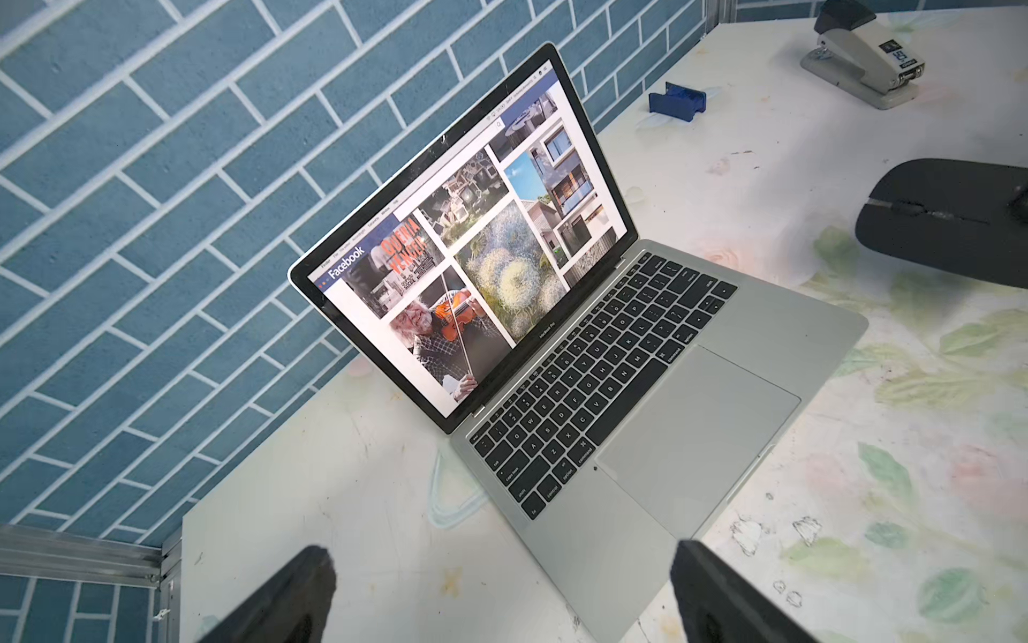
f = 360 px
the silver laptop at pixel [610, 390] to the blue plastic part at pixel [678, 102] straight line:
42 centimeters
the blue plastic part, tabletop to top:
3 centimeters
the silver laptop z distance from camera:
34 centimeters
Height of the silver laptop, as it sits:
20 centimeters
